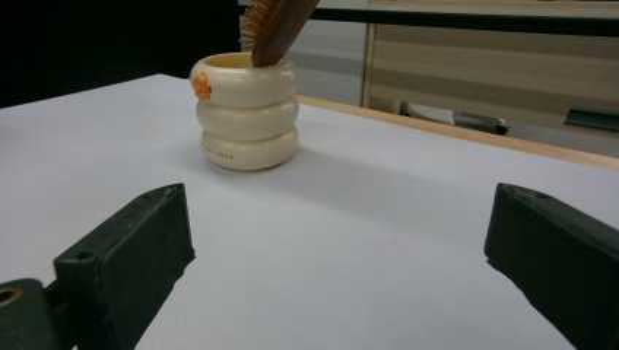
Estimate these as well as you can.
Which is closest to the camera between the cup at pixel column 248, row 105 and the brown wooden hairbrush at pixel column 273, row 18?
the brown wooden hairbrush
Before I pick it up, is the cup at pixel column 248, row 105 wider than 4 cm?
yep
